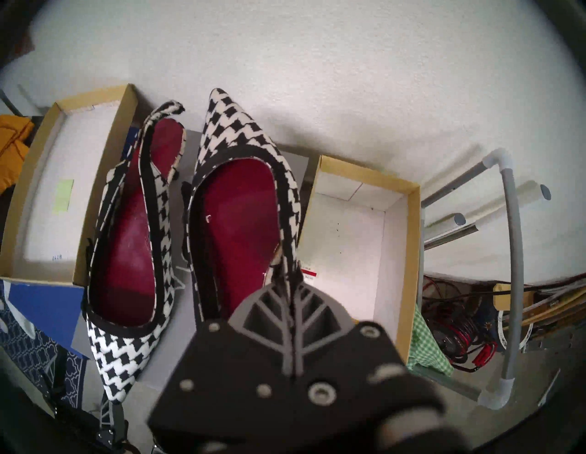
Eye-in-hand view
Tell me: point column 410, row 313 or point column 299, row 150, which is nearer the camera? Return JSON.
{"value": "point column 410, row 313"}
Point column 237, row 153 — depth in meters? Return JSON.
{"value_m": 0.127}
Which one is closer to the lens, point column 181, row 140 or point column 154, row 90, in this image? Return JSON.
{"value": "point column 181, row 140"}
How far back is the box located at column 412, row 254 relative to point column 124, row 335, as seen by the camera in meters? Return JSON.
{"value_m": 0.118}
I'd like the distance from the camera to point column 87, row 328. Use meters. Return JSON.
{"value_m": 0.168}
